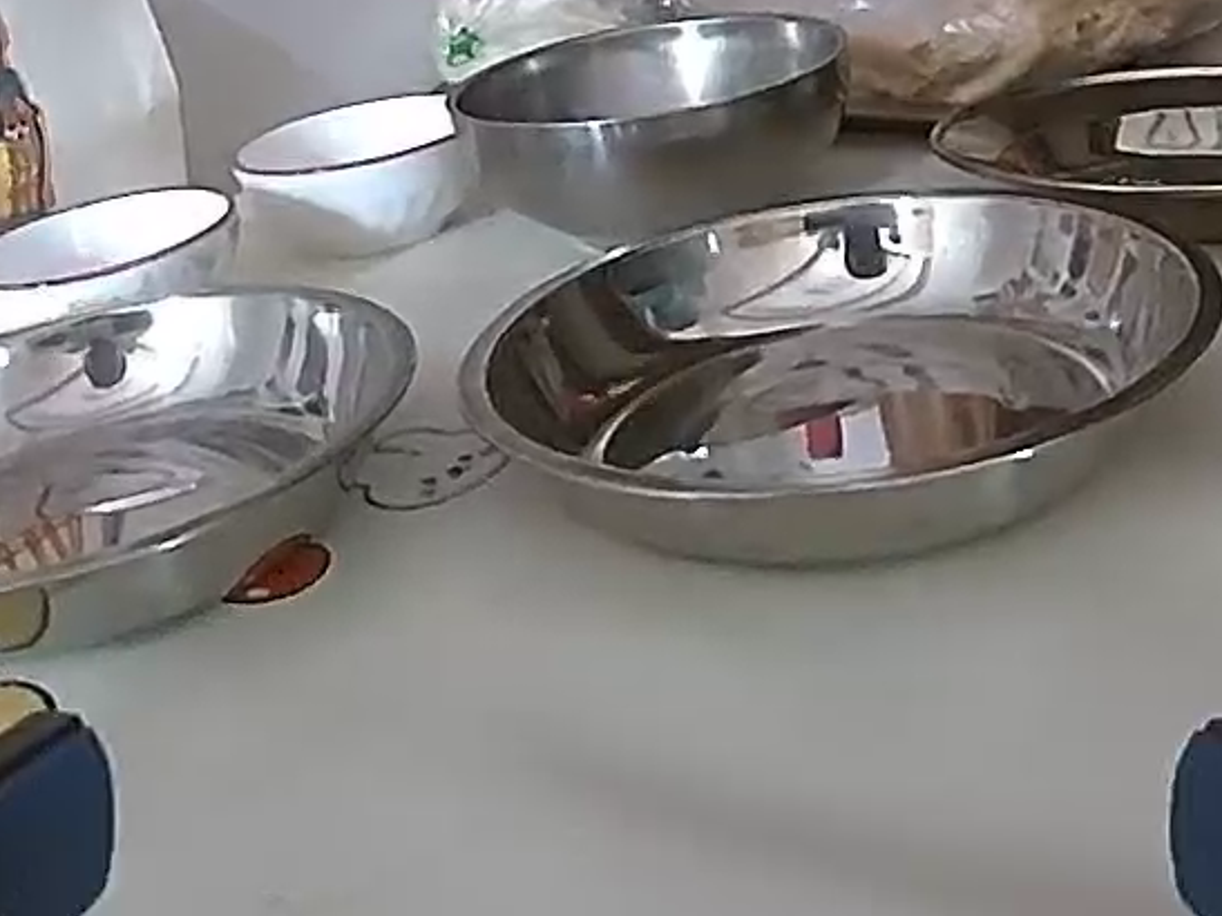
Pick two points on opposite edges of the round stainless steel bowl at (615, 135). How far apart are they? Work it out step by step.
Actual size ≈ 11.3 cm
Opposite edges: (479, 170), (845, 79)
Size in the image = √((845 - 479)² + (170 - 79)²) = 377 px
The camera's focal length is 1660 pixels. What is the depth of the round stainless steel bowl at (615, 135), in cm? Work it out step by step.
Distance = focal length × actual size / size in the image = 1660 × 11.3 / 377 = 49.8 cm
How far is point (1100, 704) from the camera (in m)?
0.27
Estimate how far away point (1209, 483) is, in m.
0.33
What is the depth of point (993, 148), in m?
0.53
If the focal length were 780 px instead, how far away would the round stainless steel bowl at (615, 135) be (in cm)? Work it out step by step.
Distance = focal length × actual size / size in the image = 780 × 11.3 / 377 = 23.4 cm
